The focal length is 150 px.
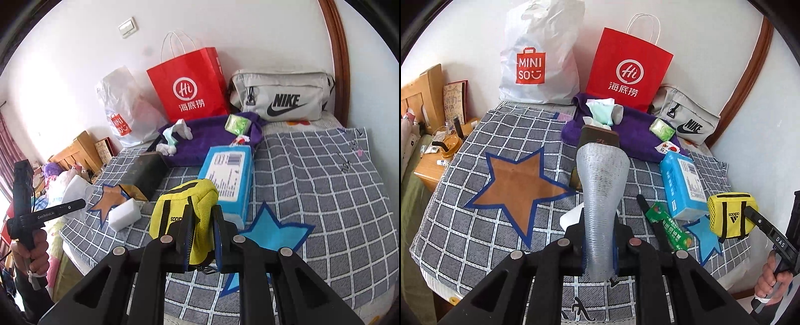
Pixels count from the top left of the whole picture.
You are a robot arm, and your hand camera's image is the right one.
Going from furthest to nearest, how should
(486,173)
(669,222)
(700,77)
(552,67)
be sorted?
(700,77) → (552,67) → (669,222) → (486,173)

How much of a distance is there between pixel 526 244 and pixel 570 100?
39.9cm

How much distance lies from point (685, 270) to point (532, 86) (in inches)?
17.61

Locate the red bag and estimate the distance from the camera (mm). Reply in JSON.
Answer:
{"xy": [629, 72], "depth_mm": 386}

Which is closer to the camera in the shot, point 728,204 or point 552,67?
point 728,204

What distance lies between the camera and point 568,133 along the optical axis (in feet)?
1.045

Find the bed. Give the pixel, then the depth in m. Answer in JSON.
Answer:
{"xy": [475, 224], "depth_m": 0.171}

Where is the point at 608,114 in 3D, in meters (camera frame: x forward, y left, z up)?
(0.378, -0.027, 0.153)

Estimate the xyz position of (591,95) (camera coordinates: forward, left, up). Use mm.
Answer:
(452, 20, 256)

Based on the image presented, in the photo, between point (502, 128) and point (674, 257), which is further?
point (502, 128)

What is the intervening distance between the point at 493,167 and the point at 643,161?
0.342 metres

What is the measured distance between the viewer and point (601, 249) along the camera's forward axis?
8.4cm

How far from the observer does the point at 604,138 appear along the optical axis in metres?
0.286

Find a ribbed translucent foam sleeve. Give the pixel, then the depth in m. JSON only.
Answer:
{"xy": [601, 197], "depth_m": 0.101}

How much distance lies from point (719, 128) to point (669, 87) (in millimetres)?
460

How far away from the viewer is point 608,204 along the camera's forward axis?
10.1 cm

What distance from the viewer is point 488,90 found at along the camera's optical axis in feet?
1.532

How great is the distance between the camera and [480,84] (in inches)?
17.04

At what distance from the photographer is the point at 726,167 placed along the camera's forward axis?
0.553 metres

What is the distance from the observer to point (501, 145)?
0.918 feet
